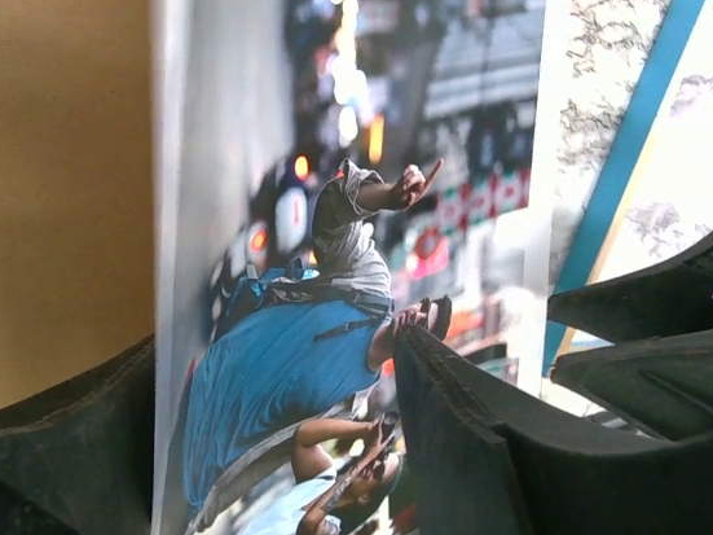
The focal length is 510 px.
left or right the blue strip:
right
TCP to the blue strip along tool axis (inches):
6.1
